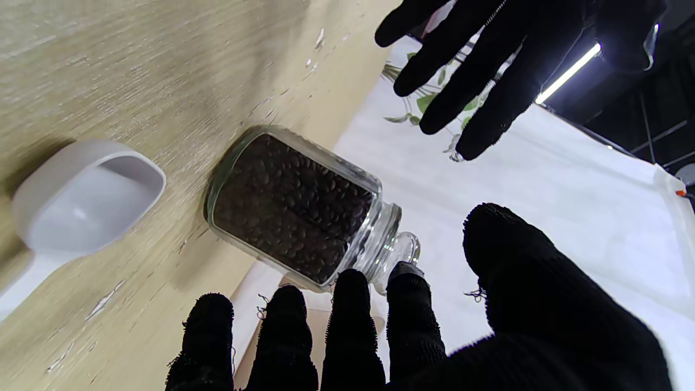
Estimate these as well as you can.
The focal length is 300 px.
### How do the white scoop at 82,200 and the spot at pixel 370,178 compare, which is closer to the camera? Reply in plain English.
Between the spot at pixel 370,178 and the white scoop at 82,200, the nearer to the camera turns out to be the white scoop at 82,200.

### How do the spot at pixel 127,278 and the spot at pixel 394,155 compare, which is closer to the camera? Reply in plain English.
Between the spot at pixel 394,155 and the spot at pixel 127,278, the nearer to the camera turns out to be the spot at pixel 127,278.

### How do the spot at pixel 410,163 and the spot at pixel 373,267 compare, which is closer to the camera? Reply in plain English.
Between the spot at pixel 373,267 and the spot at pixel 410,163, the nearer to the camera turns out to be the spot at pixel 373,267.

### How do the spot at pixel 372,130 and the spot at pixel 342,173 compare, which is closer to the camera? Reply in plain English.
Between the spot at pixel 342,173 and the spot at pixel 372,130, the nearer to the camera turns out to be the spot at pixel 342,173.

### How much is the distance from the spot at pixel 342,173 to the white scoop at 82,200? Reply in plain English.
Between the spot at pixel 342,173 and the white scoop at 82,200, the distance is 16.4 centimeters.

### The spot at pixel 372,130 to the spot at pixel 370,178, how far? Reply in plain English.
The segment joining the spot at pixel 372,130 and the spot at pixel 370,178 has a length of 64.2 centimeters.

